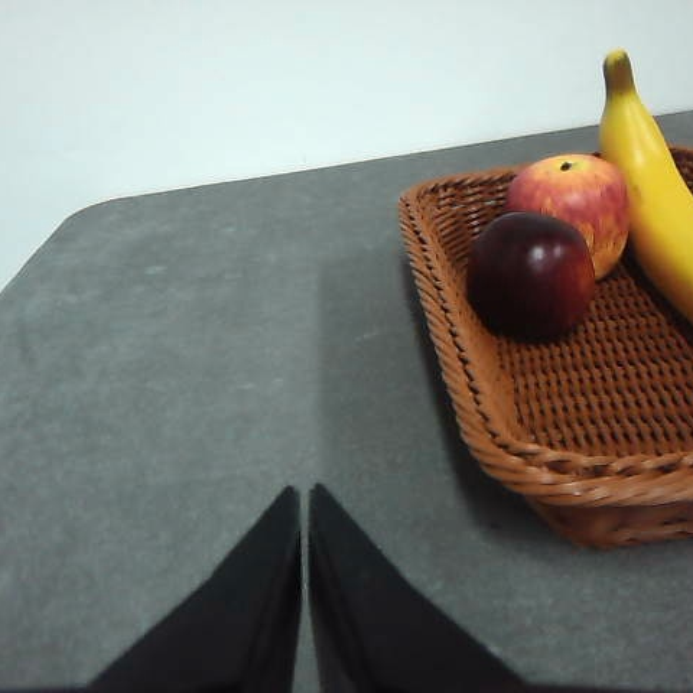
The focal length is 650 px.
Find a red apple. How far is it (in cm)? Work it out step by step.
Pixel: (569, 201)
Edges: (531, 164), (627, 239)
Apparent span = sqrt((627 - 531)**2 + (239 - 164)**2) = 122 px
Physical span ~ 6.8 cm
Depth = focal length * physical span / apparent span = 650 * 6.8 / 122 = 36.2 cm
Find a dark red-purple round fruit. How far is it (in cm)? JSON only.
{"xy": [533, 275], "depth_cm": 32.2}
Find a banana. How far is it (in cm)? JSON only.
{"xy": [672, 201], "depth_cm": 36.2}
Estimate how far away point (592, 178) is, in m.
0.359
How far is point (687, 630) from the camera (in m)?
0.219
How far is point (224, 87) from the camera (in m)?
0.668
